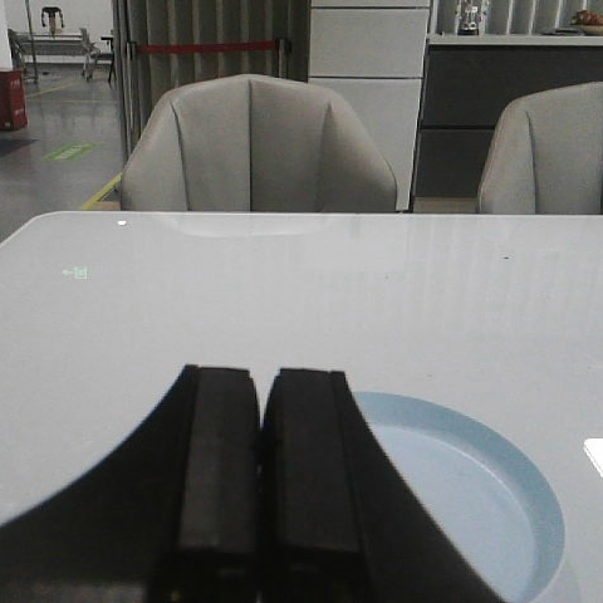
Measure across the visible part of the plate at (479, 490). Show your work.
Actual size ≈ 13.6 cm
Edges: (412, 398), (553, 580)
Size in pixels = √((553 - 412)² + (580 - 398)²) = 230 px
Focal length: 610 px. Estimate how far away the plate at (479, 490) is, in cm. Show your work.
Depth = focal length × actual size / size in pixels = 610 × 13.6 / 230 = 36.1 cm
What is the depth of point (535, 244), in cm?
77.2
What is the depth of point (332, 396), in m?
0.105
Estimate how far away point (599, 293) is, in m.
0.634
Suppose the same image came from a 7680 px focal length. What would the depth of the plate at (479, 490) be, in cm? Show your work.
Depth = focal length × actual size / size in pixels = 7680 × 13.6 / 230 = 454.1 cm
